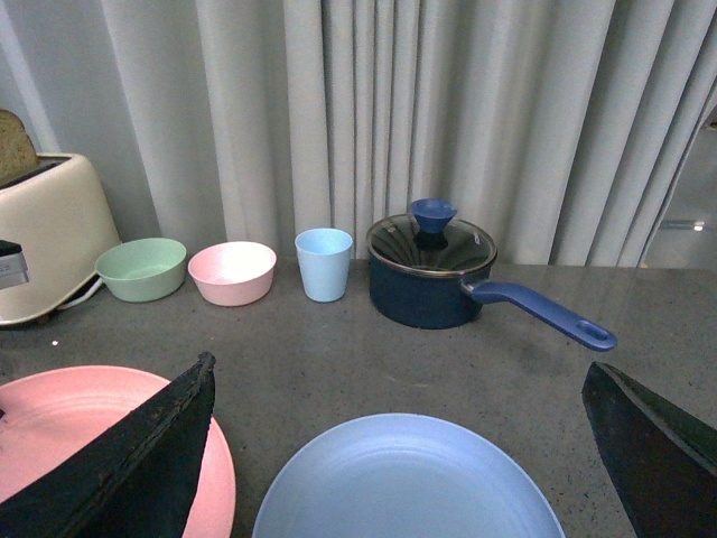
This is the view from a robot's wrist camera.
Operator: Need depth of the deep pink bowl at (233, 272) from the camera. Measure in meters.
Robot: 0.651 meters
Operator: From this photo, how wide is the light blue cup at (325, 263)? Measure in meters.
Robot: 0.066 meters
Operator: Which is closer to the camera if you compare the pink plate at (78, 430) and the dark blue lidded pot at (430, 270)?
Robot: the pink plate
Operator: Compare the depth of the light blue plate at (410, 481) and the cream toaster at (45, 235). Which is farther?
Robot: the cream toaster
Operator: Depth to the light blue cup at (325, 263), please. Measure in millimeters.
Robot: 570 millimeters
